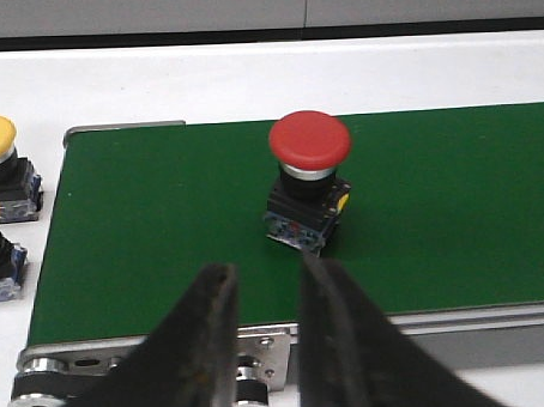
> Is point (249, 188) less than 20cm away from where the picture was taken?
no
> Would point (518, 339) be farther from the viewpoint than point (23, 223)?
no
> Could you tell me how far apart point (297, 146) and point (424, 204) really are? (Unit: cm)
10.8cm
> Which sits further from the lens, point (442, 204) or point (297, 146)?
point (442, 204)
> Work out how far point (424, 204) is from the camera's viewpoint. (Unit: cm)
34.4cm
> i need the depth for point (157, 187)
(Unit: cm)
35.2cm
